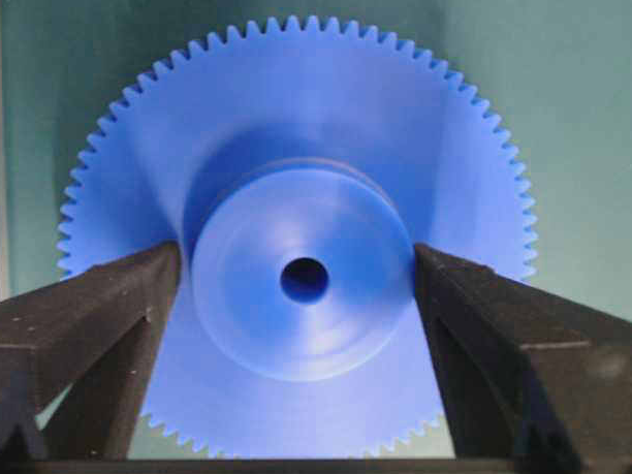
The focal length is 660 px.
Looking at this photo, what's the depth of the point at [160, 45], in mm?
Answer: 160
The point at [600, 383] is how far from the point at [105, 77], in mm?
Answer: 129
distance camera the point at [105, 77]
Report lengths in mm.
Answer: 161
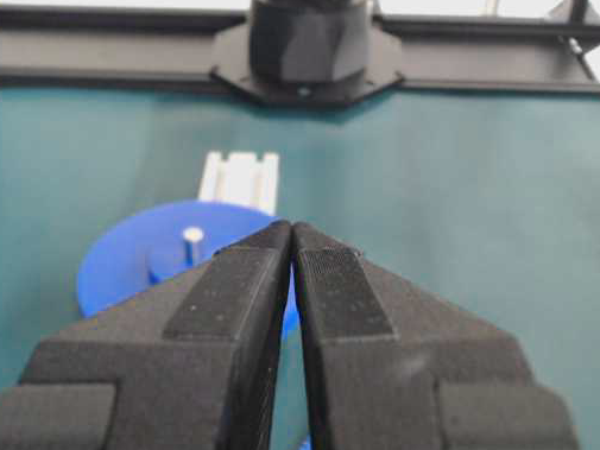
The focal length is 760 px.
Looking at this photo, what's the depth of the point at [352, 216], in mm?
Answer: 646
The point at [371, 118] is how far from the point at [352, 216], in mm?
Answer: 204
distance camera the point at [89, 214]
Report lengths in mm.
Answer: 639
